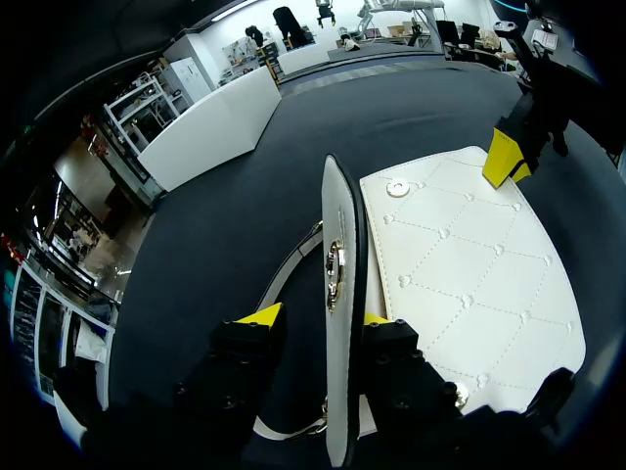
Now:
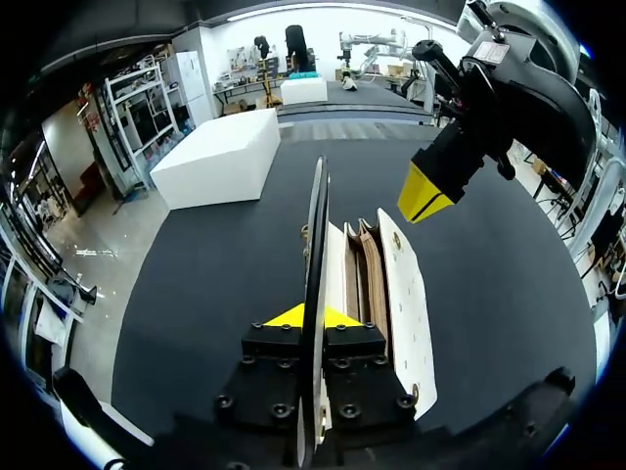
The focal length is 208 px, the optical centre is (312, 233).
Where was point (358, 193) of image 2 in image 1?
[374, 115]
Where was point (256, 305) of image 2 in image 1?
[240, 272]
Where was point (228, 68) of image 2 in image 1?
[228, 64]
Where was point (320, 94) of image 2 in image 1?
[321, 58]
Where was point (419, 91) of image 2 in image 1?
[425, 44]
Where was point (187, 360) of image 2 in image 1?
[164, 357]
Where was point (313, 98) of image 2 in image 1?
[315, 62]
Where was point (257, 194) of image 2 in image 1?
[251, 145]
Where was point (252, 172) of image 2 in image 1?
[240, 120]
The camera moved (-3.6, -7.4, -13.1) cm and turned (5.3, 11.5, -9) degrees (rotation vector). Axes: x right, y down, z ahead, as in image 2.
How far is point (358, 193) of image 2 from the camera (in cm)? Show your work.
In image 1: (374, 115)
Lens distortion: too large to triangulate
Estimated depth ≈ 50.2 cm
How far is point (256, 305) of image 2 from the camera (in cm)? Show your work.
In image 1: (240, 272)
Lens distortion: small
Corrected for the turn = (240, 272) rotated by (-5.3, -11.5, 9) degrees = (179, 281)
Shift in x = 179 - 256 = -77 px
Pixels from centre = 179 - 312 = -133 px
Depth = (focal length × move right - pixels from centre × move ahead) / shift = (208 × (-3.6) - (-133) × (-13.1)) / (-77) = (-748.8 - 1742.3) / (-77) = -2491.1 / (-77) = 32.4 cm
